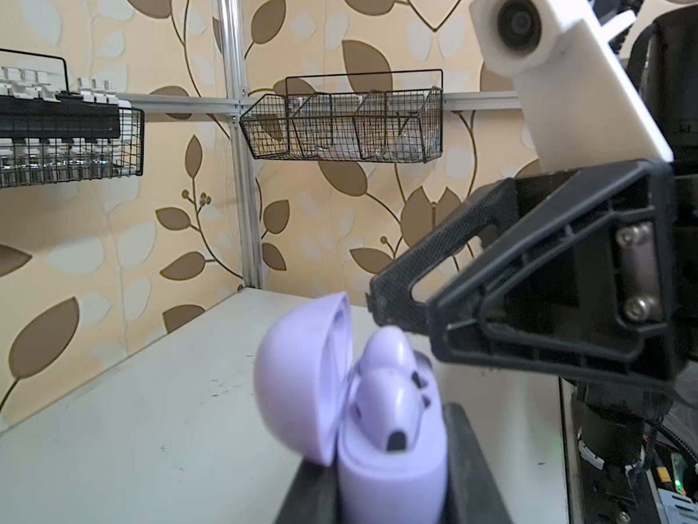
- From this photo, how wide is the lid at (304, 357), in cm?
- 1.9cm
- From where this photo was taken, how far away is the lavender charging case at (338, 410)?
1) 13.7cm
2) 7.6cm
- 2
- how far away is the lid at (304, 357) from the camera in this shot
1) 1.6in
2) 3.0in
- 2
